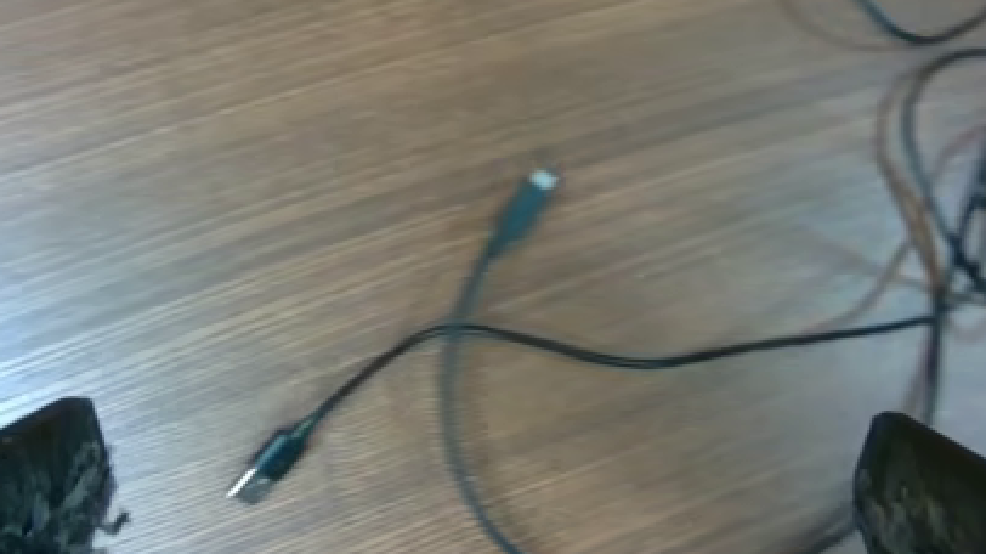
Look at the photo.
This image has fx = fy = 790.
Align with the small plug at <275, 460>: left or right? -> left
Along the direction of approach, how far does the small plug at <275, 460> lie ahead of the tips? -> 13.9 centimetres
